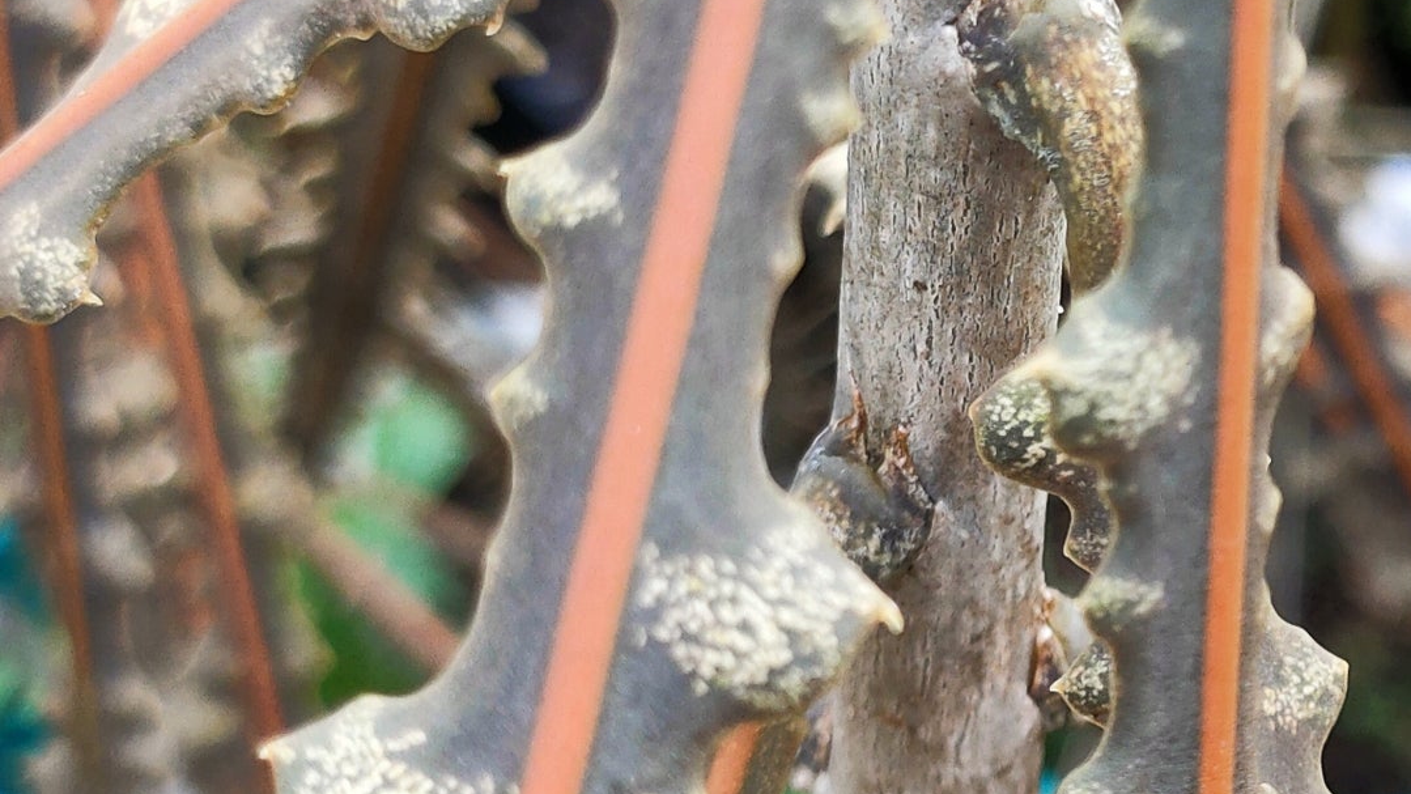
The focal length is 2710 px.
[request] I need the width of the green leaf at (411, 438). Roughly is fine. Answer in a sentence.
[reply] The breadth of the green leaf at (411, 438) is about 2 centimeters.
